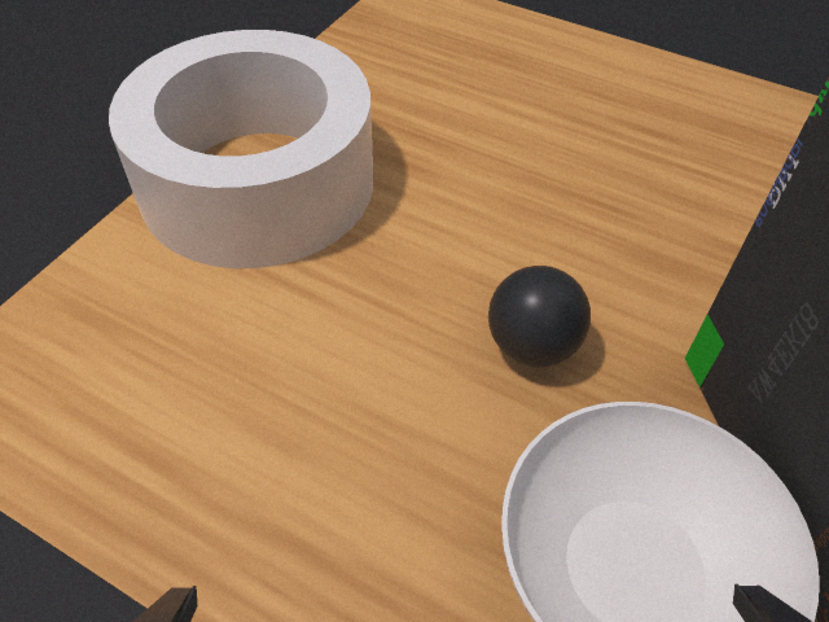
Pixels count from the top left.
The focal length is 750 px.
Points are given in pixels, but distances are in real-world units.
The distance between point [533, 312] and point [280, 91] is 18.2 centimetres.
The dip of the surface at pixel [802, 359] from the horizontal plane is 90°.
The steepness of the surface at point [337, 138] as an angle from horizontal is 0°.
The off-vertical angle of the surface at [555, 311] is 56°.
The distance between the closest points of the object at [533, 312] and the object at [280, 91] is 8.3 centimetres.
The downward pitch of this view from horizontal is 51°.
